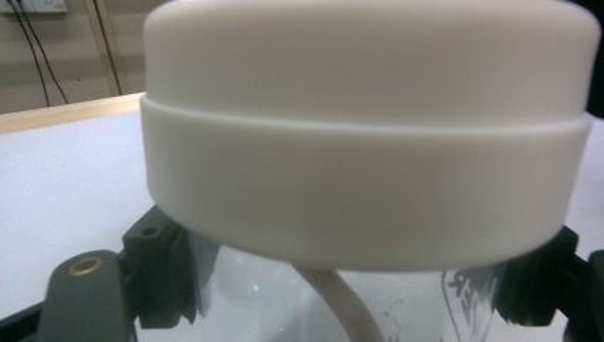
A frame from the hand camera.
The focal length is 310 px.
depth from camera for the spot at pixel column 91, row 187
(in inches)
The camera is 8.5 in from the spot at pixel column 91, row 187.
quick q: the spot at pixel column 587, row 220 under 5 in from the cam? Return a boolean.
false
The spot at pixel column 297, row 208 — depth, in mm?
Approximately 51 mm.
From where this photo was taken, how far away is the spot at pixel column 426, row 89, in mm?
Roughly 47 mm.
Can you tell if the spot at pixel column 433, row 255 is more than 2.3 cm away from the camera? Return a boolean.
true
